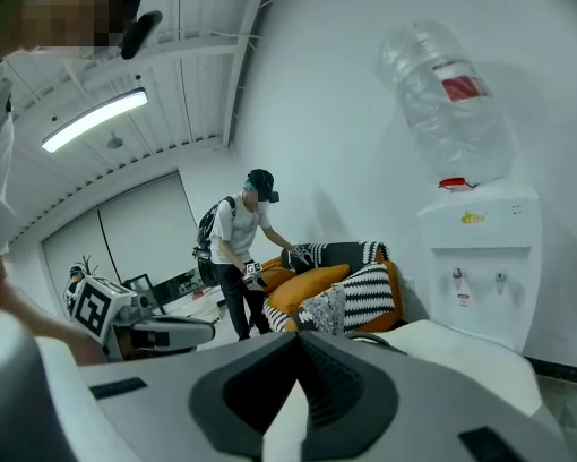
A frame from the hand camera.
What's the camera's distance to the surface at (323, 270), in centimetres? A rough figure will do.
114 cm

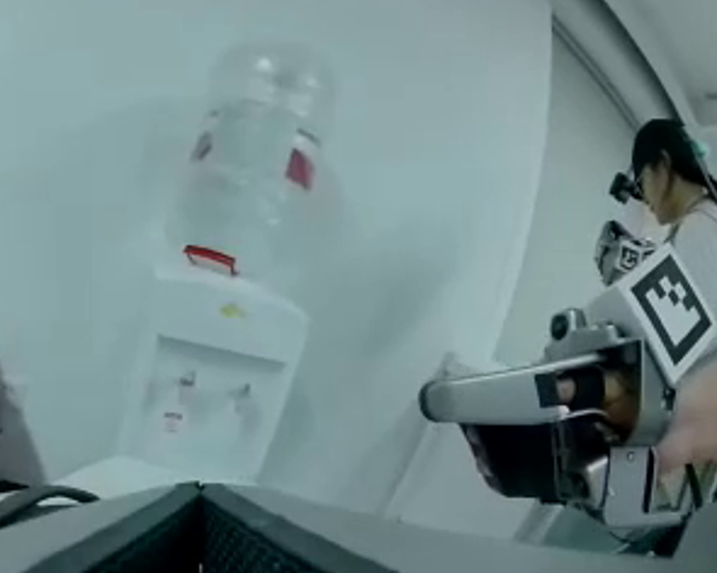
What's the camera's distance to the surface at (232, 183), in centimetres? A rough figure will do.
63 cm

